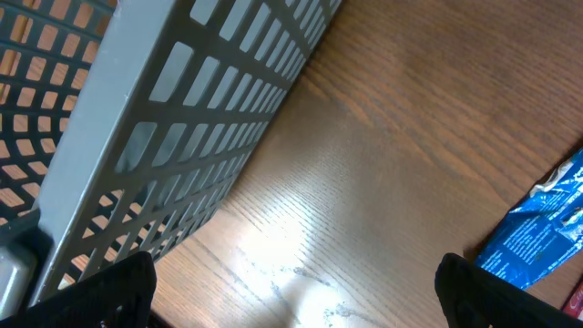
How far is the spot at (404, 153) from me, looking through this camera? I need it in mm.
Around 321 millimeters.
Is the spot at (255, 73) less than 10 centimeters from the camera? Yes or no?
no
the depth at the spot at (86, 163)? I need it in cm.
I'd estimate 10.0 centimeters.
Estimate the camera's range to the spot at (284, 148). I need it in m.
Looks like 0.355 meters.
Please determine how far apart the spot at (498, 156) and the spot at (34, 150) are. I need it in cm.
Close to 51.6 centimeters.
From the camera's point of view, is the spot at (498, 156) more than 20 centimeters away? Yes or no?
yes
